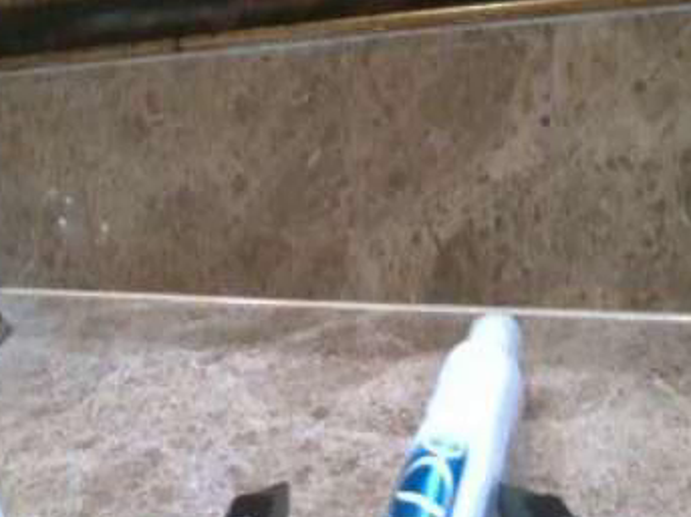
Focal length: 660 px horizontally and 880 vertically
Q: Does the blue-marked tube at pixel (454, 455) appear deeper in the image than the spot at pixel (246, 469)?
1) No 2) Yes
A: 1) No
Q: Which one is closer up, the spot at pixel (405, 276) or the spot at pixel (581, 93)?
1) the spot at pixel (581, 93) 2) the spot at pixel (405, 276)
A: 1) the spot at pixel (581, 93)
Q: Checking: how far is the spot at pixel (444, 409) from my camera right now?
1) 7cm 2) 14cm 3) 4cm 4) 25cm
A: 4) 25cm
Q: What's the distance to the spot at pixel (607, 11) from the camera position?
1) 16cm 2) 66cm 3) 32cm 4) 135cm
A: 3) 32cm
